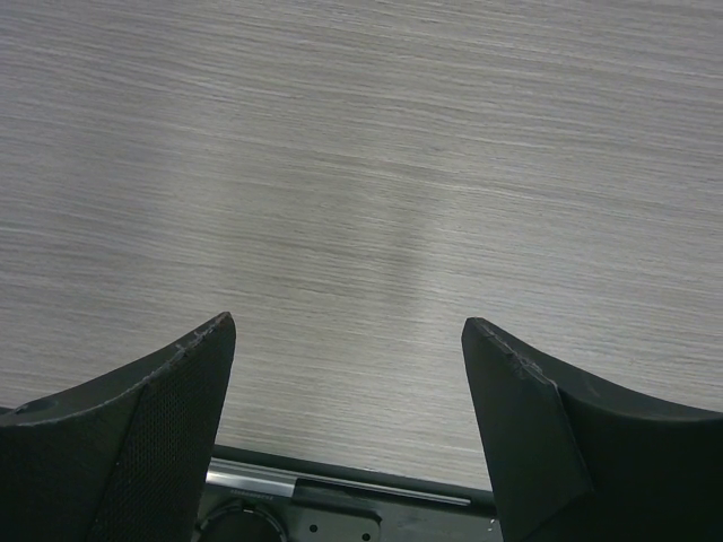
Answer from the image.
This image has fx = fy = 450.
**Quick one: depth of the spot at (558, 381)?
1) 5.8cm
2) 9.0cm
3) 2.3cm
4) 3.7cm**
2

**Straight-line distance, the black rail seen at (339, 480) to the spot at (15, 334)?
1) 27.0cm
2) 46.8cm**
1

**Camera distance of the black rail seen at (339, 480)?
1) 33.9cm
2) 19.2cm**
1

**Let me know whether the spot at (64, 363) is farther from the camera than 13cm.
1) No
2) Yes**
2

